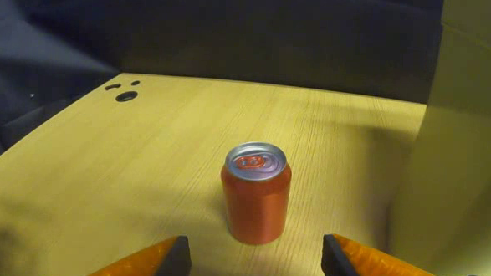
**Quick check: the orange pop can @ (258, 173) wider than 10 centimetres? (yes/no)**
No

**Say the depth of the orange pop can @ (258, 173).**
The orange pop can @ (258, 173) sits about 218 millimetres away.

